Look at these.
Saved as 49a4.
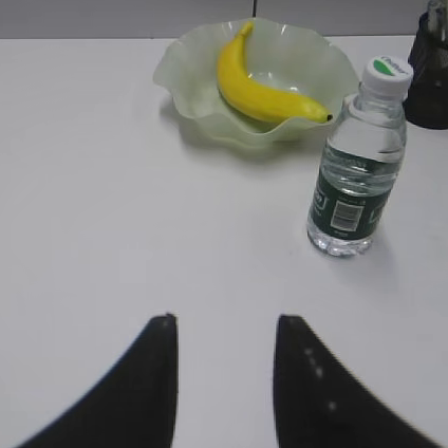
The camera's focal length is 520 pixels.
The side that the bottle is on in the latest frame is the right.
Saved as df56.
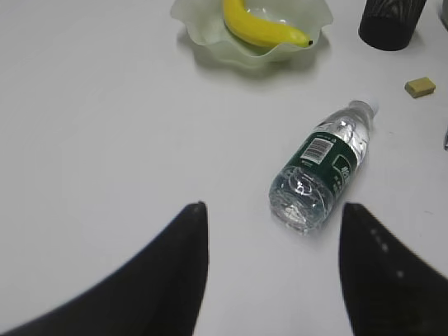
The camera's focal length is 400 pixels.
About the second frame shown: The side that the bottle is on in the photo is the right.
